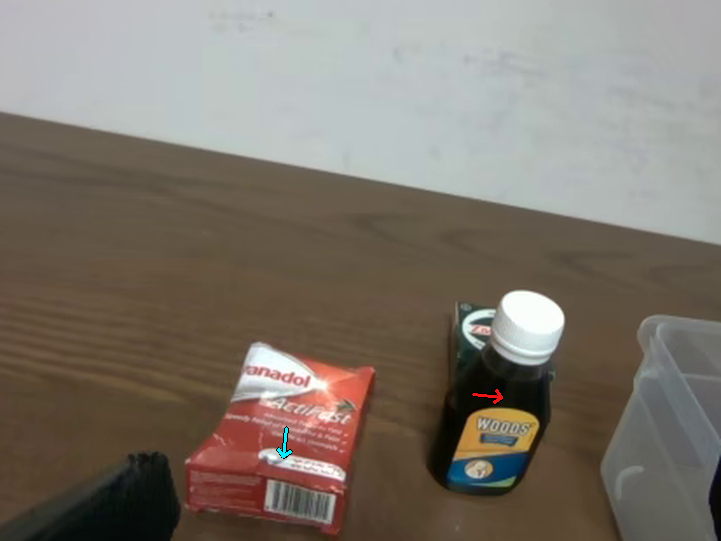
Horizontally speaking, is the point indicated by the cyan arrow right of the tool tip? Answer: no
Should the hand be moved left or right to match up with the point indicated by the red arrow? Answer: right
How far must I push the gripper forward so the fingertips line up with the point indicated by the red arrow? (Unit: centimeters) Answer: 13.7
